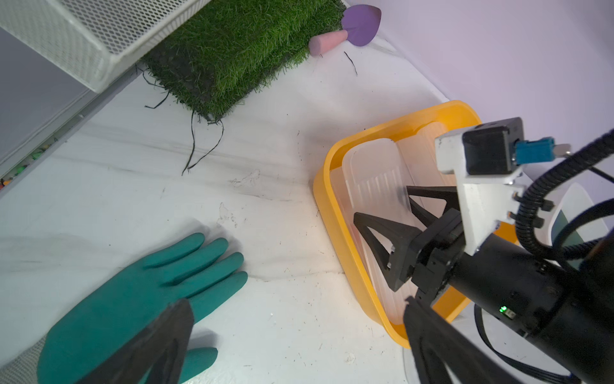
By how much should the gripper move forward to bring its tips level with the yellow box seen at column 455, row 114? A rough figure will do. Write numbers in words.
Three hundred forty-six millimetres.
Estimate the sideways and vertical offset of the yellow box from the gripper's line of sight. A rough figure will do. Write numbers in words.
Two hundred eighty millimetres to the right, twenty-five millimetres up.
